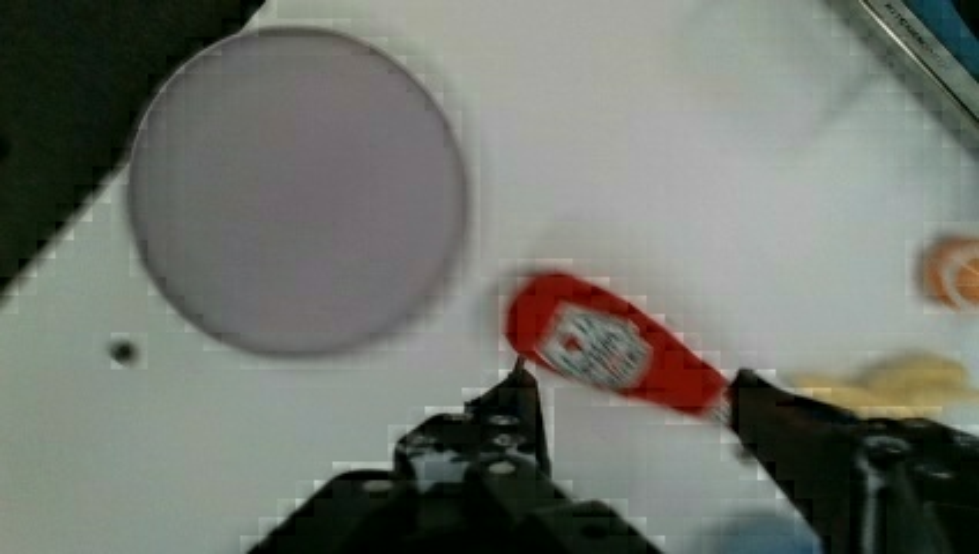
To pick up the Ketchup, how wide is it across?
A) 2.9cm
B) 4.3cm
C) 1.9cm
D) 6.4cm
D
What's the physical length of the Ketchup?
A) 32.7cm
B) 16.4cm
B
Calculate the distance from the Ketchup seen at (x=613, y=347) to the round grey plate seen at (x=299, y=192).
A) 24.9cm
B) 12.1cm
A
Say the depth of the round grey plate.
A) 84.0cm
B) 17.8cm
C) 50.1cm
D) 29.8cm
C
